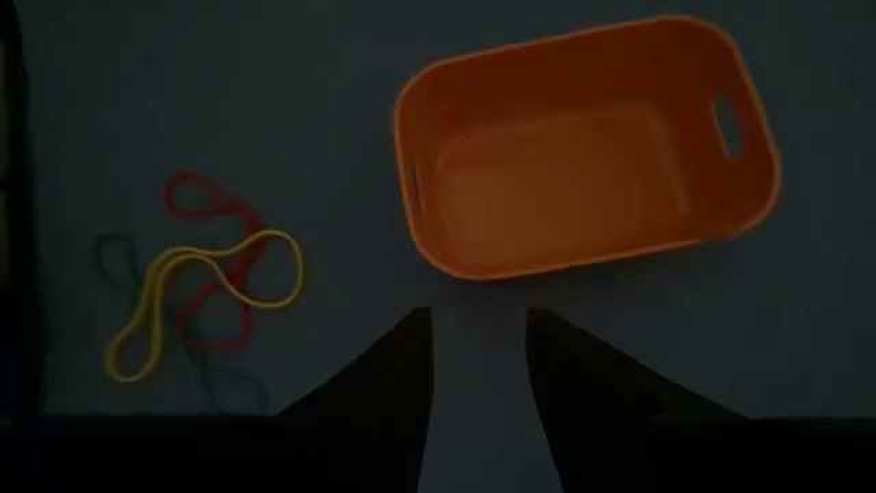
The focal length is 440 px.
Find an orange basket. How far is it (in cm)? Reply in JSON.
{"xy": [572, 165], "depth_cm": 24.8}
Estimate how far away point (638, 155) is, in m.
0.245
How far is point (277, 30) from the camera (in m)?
0.294
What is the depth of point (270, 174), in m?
0.272
